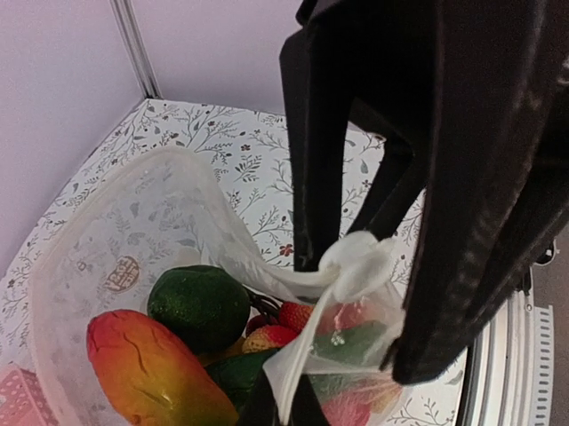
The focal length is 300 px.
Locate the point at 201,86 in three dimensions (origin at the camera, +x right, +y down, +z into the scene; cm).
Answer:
(-18.0, -27.5, 62.6)

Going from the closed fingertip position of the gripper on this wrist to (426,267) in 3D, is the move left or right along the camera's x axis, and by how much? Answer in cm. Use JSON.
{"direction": "right", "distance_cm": 2.3}

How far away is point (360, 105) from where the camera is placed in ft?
0.282

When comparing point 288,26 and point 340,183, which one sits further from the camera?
point 288,26

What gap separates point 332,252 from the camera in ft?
0.270

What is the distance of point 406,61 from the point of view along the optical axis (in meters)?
0.076

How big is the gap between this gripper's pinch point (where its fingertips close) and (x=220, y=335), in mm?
97

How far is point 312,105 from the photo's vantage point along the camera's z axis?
2.97 inches

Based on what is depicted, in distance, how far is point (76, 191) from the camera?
47.5 centimetres

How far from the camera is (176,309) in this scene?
17.2cm

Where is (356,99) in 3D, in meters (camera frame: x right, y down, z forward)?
(0.022, -0.032, 0.084)

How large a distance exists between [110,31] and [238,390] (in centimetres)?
69.4

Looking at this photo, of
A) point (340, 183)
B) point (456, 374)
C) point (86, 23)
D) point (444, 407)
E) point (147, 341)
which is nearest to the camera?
point (340, 183)

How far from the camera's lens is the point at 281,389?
6.8cm

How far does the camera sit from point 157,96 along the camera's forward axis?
682 mm

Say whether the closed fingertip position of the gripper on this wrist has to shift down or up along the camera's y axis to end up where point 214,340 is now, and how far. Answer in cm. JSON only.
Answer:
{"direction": "down", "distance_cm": 3.1}

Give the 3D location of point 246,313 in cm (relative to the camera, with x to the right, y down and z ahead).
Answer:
(-2.3, 7.0, 19.3)

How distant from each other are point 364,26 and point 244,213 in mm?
368

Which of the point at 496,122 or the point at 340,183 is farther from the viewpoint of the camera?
the point at 340,183

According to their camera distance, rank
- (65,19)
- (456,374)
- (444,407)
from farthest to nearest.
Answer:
(65,19)
(456,374)
(444,407)

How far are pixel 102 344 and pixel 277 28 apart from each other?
52.7cm

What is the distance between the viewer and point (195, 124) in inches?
21.96

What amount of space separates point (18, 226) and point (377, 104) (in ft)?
2.017

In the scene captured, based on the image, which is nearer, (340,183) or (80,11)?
(340,183)

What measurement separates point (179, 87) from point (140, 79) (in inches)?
4.03

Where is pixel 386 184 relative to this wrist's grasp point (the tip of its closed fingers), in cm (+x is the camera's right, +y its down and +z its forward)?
(3.6, -6.0, 0.7)

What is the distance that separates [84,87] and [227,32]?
31.0 cm
